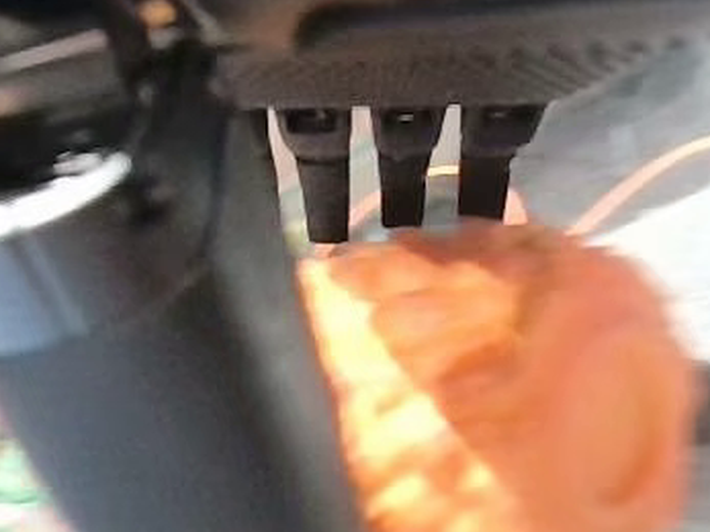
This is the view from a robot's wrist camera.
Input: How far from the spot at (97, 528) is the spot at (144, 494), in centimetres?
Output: Best guess: 0.8 centimetres.
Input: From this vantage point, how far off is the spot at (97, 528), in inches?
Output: That's 2.7 inches.
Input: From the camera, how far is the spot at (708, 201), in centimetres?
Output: It's about 21.4 centimetres away.
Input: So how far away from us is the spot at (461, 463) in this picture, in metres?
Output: Maybe 0.117 metres.
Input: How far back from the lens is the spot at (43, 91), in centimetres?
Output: I'd say 5.3 centimetres.
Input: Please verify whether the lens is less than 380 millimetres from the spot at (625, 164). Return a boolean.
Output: True
